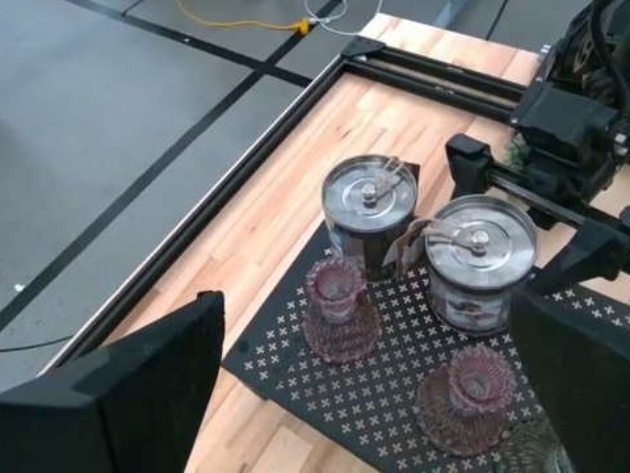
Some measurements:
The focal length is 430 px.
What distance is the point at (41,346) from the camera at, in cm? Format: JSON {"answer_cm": 151.7}
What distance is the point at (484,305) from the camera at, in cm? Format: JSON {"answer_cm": 29.5}
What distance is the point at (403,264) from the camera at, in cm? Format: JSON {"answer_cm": 34.8}
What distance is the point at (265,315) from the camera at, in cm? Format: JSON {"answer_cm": 38.5}
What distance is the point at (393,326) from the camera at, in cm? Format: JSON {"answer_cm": 36.4}
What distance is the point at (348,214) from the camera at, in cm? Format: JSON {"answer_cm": 32.6}
